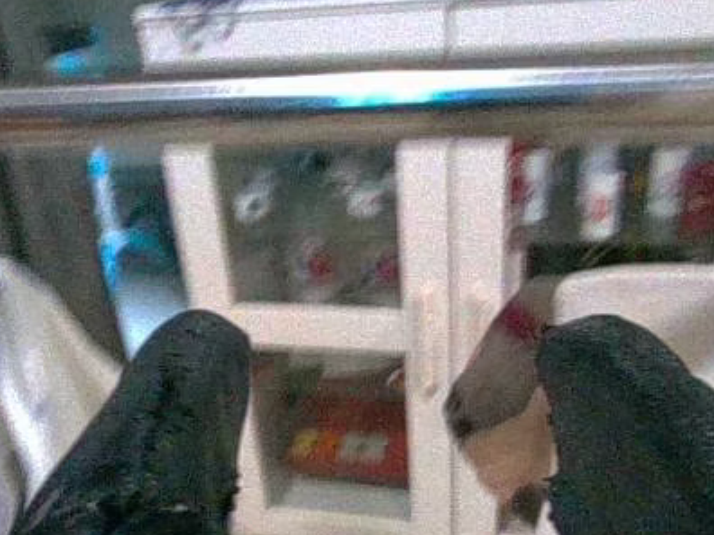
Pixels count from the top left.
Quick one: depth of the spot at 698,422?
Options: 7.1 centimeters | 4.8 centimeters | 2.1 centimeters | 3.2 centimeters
7.1 centimeters
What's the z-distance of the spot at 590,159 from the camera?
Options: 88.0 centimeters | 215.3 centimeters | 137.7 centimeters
88.0 centimeters
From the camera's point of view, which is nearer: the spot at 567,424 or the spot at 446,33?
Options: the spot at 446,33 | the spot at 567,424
the spot at 567,424
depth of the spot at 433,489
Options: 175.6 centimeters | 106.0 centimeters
106.0 centimeters
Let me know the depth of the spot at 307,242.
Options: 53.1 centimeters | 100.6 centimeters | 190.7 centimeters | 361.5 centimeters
100.6 centimeters
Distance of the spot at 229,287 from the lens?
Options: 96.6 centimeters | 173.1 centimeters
96.6 centimeters
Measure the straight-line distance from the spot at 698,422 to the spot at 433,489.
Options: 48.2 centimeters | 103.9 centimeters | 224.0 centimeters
103.9 centimeters
